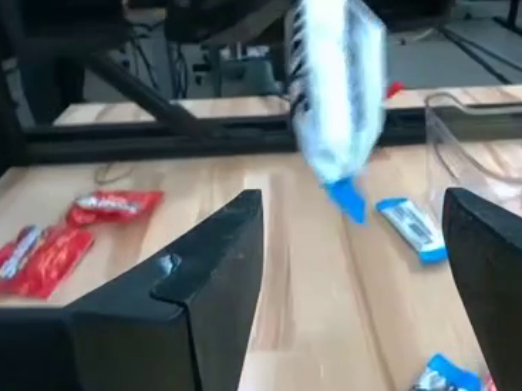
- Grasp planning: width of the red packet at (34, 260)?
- From the image, the width of the red packet at (34, 260) is estimated at 0.073 meters.
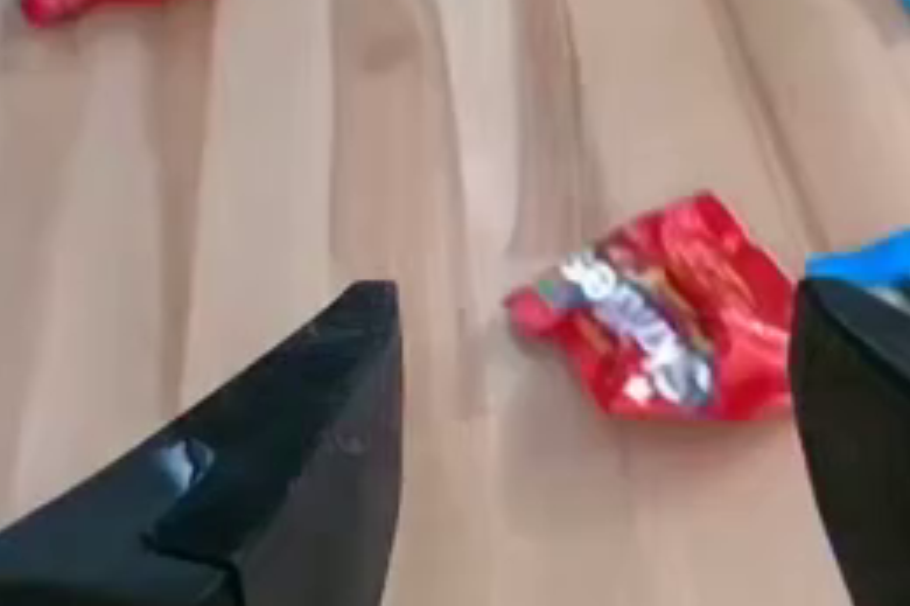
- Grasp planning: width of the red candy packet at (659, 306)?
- From the image, the width of the red candy packet at (659, 306) is estimated at 0.061 meters.
